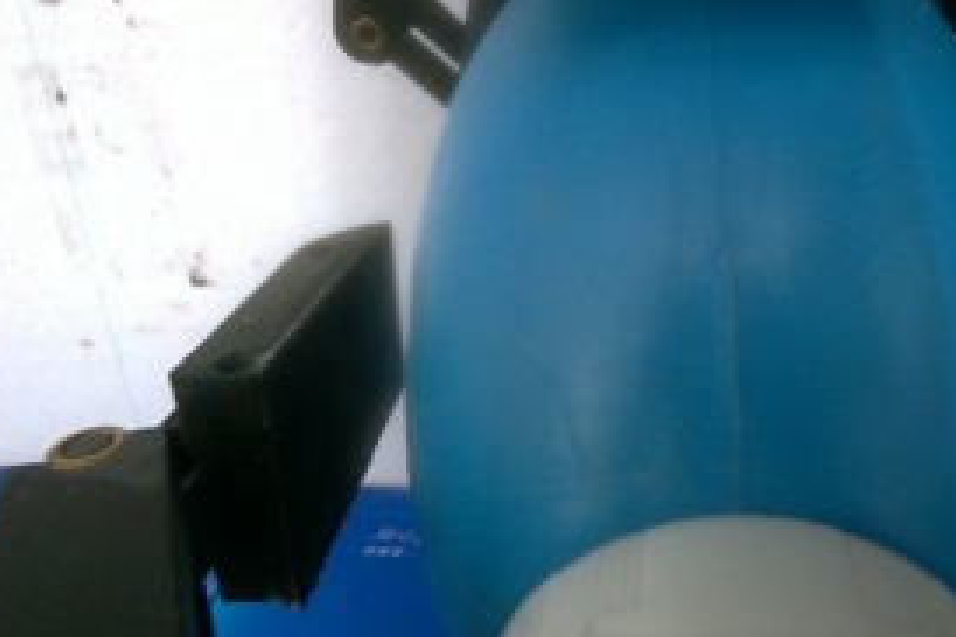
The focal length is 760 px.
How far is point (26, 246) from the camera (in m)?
0.279
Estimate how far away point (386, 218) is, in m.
0.262
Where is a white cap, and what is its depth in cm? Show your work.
Position in the image: (716, 589)
Edges: (534, 591), (950, 591)
Apparent size = 950 - 534 = 416 px
True size ~ 3.0 cm
Distance = focal length * true size / apparent size = 760 * 3.0 / 416 = 5.5 cm
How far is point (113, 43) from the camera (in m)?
0.252
